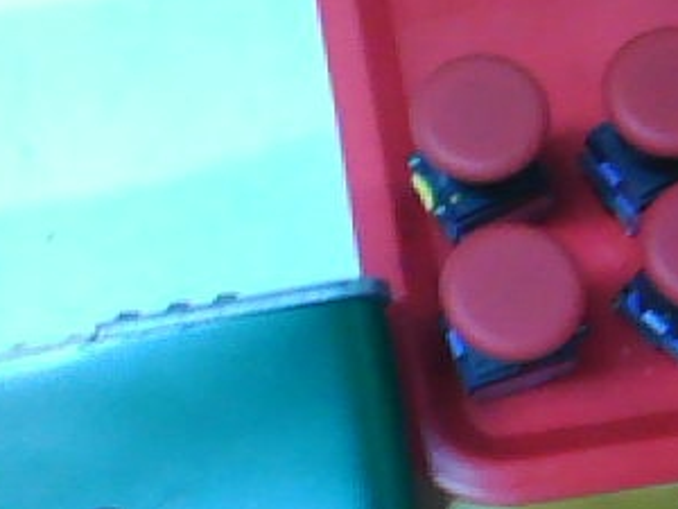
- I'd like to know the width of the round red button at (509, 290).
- 37mm
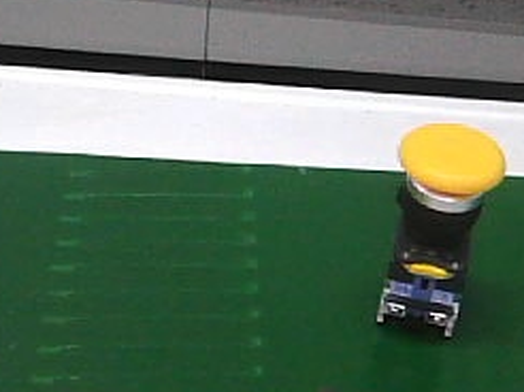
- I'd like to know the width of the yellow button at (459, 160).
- 34mm
